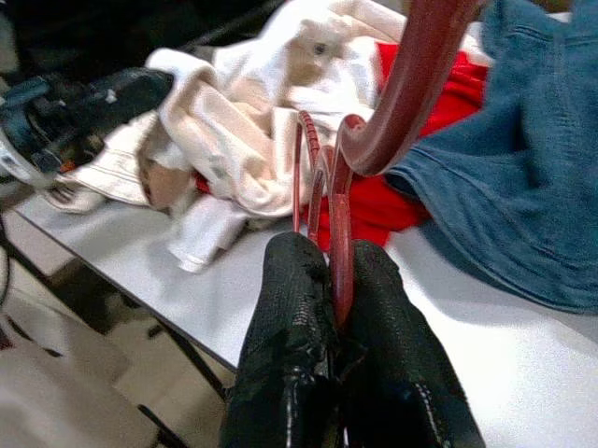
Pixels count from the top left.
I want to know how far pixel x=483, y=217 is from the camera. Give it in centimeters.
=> About 23.1 cm
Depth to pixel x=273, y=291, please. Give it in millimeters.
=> About 67 mm
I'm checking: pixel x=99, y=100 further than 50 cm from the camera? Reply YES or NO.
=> NO
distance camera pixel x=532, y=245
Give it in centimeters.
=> About 22.8 cm
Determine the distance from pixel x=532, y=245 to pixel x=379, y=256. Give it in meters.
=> About 0.192 m
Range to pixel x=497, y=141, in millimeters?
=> About 309 mm
